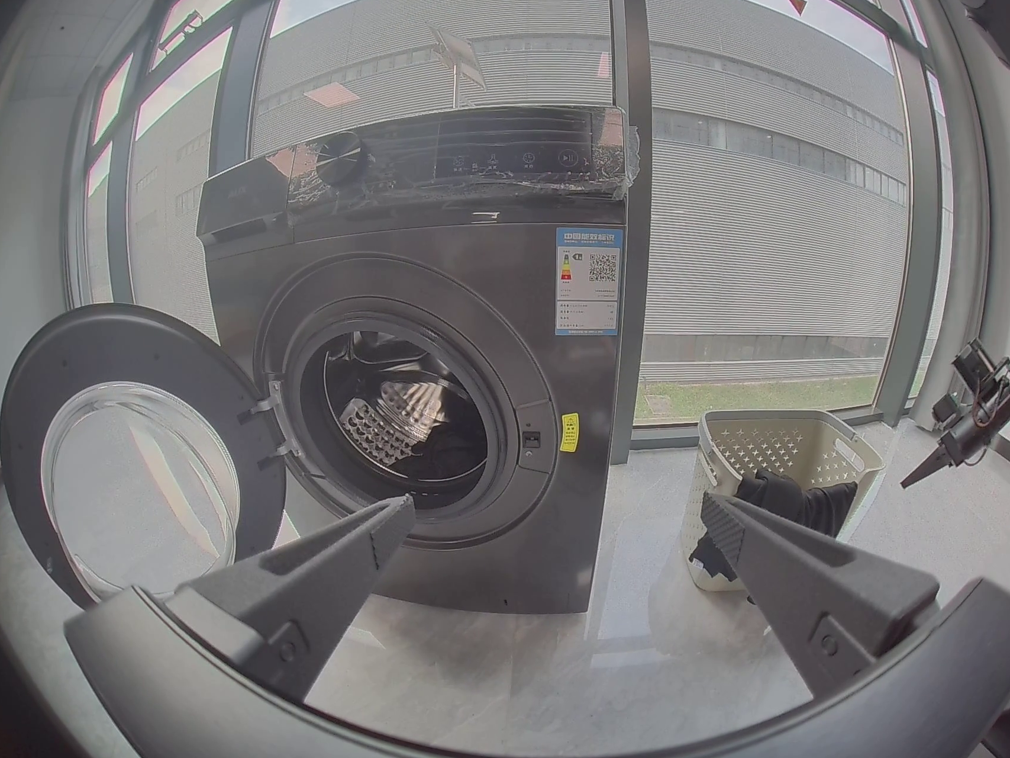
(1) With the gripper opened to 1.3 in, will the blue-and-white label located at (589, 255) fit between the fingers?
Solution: no
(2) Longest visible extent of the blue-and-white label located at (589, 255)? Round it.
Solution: 4 in
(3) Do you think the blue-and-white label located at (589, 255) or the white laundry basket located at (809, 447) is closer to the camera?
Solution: the blue-and-white label
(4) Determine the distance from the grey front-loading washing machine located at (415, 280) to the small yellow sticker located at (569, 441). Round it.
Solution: 10 in
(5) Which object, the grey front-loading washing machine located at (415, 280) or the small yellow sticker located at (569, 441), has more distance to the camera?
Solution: the small yellow sticker
